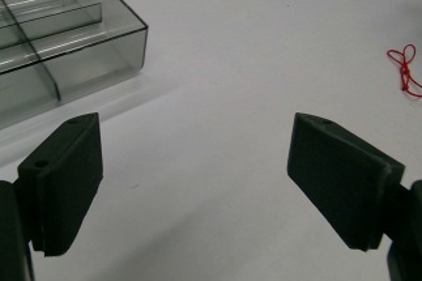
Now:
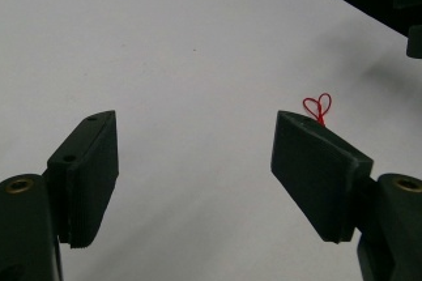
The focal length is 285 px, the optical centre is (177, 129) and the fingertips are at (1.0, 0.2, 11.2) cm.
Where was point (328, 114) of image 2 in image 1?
[412, 63]
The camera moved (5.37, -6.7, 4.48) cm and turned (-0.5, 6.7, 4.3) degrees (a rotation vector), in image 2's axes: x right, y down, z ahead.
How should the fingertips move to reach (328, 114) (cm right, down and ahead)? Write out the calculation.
Match in image 1: (412, 63)
Lens distortion: small
Without the rotation = (412, 63) rotated by (0.5, -6.7, -4.3) degrees = (356, 51)
Disparity in y = 51 - 114 = -63 px
Pixels from centre = 51 - 129 = -78 px
Depth = (focal length * move down - pixels from centre * move ahead) / disparity = (285 * (-6.7) - (-78) * 4.48) / (-63) = (-1909.5 - (-349.44)) / (-63) = -1560.06 / (-63) = 24.8 cm
Right of the camera = (x - centre x) * depth / focal length = (328 - 177) * 24.8 / 285 = 13.1 cm
Down from the camera = (y - centre y) * depth / focal length = (114 - 129) * 24.8 / 285 = -1.3 cm
Offset = (right, down, depth) - fingertips = (13.1, -1.3, 24.8) - (1.0, 0.2, 11.2) = (12.1, -1.5, 13.6) cm
Between the fingers? no
